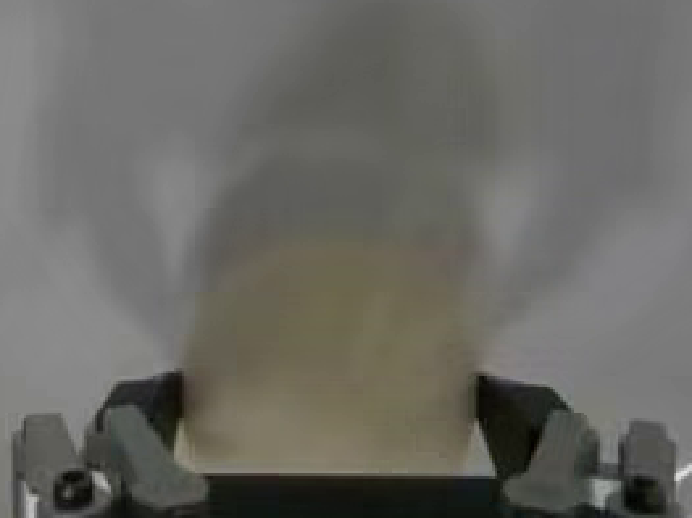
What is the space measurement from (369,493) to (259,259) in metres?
0.086

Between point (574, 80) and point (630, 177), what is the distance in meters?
0.033

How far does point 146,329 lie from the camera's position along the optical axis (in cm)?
23.4

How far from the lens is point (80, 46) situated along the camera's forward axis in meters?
0.218

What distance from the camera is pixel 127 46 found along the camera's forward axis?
220 millimetres

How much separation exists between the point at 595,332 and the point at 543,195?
0.144ft

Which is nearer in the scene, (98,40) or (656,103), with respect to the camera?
(98,40)

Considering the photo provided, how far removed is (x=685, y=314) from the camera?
0.865 feet

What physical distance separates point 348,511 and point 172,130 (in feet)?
0.373

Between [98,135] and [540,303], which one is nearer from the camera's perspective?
[98,135]

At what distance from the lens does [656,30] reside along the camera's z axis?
0.245 metres

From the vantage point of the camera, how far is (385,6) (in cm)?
22.9

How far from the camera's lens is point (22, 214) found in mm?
222

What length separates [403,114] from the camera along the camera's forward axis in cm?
23.5

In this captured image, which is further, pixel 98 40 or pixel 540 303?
pixel 540 303

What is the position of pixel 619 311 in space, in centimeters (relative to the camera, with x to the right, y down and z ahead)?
(7.9, 1.5, 25.9)

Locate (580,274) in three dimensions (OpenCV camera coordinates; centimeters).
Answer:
(6.7, 0.4, 25.4)

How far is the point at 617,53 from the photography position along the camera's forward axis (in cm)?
24.4

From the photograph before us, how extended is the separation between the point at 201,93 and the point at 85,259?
0.054 metres

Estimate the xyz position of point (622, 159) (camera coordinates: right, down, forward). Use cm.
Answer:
(7.8, -2.9, 25.0)

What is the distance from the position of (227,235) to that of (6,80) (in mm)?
71
